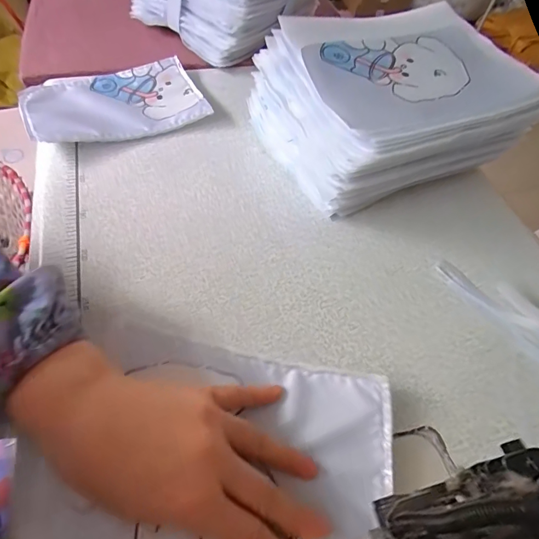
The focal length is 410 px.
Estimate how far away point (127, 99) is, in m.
0.489
